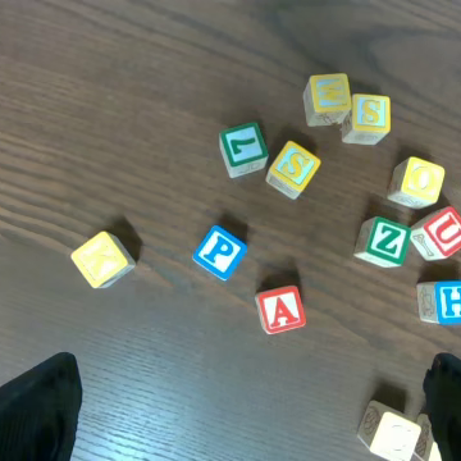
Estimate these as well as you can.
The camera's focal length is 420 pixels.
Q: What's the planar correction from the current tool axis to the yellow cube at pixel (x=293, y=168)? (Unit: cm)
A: right by 3.3 and down by 2.4
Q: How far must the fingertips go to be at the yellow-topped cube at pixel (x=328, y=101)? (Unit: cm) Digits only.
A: 27.1
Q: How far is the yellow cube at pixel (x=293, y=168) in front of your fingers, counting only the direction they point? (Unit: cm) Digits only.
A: 23.2
